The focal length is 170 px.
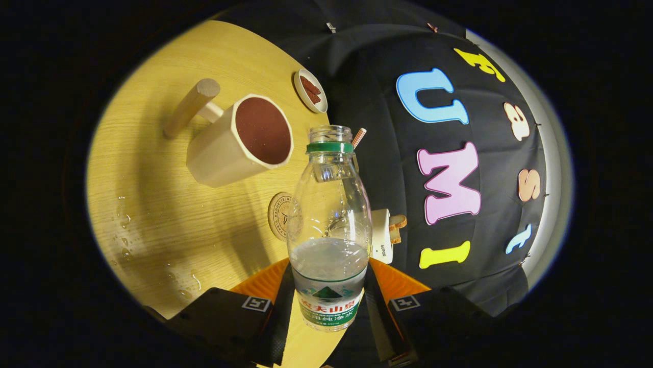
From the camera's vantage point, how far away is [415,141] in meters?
0.597

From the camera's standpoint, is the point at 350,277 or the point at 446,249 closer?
the point at 350,277

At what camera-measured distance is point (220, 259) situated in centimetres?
14.5

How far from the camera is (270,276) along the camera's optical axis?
3.98 inches

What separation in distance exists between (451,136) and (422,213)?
0.410m

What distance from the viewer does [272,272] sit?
108 mm

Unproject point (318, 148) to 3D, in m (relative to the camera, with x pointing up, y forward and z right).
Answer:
(0.029, 0.098, -0.008)

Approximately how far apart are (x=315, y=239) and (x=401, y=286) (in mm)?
68

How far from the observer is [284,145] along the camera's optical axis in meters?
0.156

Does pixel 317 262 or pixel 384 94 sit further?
pixel 384 94

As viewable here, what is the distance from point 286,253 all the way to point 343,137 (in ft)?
0.751

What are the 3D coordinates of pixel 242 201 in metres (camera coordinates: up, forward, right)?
(-0.016, 0.204, -0.121)

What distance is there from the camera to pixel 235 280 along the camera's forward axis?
5.91 inches

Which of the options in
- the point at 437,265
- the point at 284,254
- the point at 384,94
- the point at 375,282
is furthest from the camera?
the point at 437,265

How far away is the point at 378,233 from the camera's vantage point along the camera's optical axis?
351 millimetres

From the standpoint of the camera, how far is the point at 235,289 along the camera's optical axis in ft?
0.249

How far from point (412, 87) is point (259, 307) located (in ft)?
2.807

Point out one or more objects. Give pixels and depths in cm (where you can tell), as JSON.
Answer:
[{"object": "white appliance", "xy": [381, 237], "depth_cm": 34.9}, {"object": "small round dish", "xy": [309, 90]}, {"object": "cream cup", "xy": [239, 140], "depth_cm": 10.1}, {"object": "thick wooden peg handle", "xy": [191, 107]}, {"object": "round coaster", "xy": [279, 214], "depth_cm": 25.9}]
